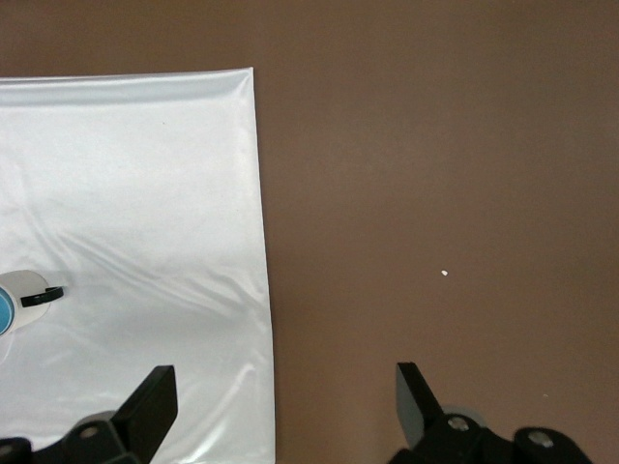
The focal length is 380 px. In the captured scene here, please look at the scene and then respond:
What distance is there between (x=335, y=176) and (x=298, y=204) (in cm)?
7.6

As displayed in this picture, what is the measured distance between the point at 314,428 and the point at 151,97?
2.054 feet

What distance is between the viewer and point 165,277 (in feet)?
2.046

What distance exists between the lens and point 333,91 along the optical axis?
0.607 m

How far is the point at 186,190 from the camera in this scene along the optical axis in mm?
612

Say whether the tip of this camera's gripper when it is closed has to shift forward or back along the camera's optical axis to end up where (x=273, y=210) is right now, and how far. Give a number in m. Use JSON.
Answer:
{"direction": "forward", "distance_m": 0.457}

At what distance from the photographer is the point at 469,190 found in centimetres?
62.9

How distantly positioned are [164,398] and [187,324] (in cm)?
52.5

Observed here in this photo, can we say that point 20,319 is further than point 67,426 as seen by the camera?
No

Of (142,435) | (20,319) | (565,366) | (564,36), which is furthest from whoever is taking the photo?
(565,366)

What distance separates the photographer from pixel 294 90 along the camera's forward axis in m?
0.605

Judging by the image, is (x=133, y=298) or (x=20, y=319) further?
(x=133, y=298)

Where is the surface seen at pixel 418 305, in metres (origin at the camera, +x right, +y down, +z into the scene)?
(0.184, 0.125, 0.645)

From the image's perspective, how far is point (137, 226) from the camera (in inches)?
24.18

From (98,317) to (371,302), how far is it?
18.26 inches

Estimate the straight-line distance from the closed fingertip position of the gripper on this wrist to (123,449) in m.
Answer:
0.078

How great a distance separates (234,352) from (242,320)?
58 mm

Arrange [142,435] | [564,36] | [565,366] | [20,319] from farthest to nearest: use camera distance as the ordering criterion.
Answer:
[565,366] → [564,36] → [20,319] → [142,435]

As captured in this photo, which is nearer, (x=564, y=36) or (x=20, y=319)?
(x=20, y=319)

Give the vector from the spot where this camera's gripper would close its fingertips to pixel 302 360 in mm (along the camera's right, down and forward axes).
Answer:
(-6, 159, 483)

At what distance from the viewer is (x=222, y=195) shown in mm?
615

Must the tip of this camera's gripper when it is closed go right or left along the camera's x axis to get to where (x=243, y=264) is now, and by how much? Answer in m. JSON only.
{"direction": "left", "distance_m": 0.104}

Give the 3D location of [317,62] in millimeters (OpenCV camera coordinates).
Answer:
(10, -277, 602)

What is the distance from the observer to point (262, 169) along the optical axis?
61.5cm

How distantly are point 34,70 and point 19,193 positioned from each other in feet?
0.650

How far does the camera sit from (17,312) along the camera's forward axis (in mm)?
528

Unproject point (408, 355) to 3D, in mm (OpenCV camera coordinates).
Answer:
(169, 213, 652)
